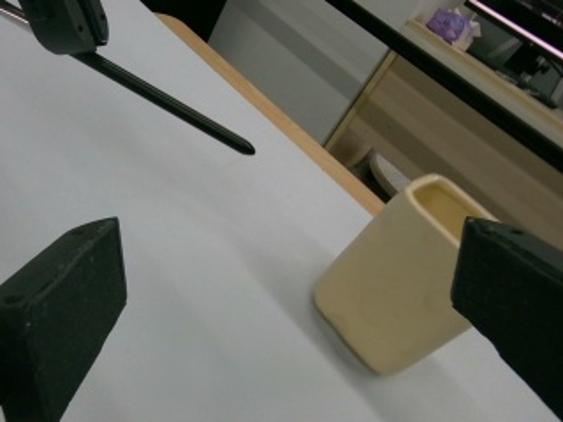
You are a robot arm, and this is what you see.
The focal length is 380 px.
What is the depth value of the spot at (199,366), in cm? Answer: around 20.1 cm
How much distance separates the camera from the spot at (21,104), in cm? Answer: around 27.3 cm
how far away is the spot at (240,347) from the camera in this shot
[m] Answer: around 0.222 m
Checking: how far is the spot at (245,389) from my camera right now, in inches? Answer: around 8.1 in
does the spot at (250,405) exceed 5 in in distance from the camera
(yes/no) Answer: yes
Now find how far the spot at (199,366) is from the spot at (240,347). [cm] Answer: around 2.9 cm
